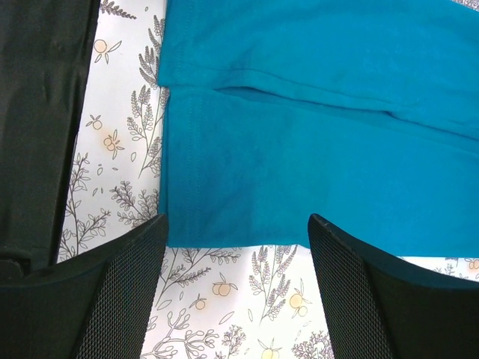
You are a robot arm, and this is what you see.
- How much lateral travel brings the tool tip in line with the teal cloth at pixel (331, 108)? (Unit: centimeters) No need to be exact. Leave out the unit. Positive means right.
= 7
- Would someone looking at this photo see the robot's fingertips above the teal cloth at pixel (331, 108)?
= no
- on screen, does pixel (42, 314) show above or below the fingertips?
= below
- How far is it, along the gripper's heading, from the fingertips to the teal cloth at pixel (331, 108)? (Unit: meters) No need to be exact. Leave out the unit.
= 0.11
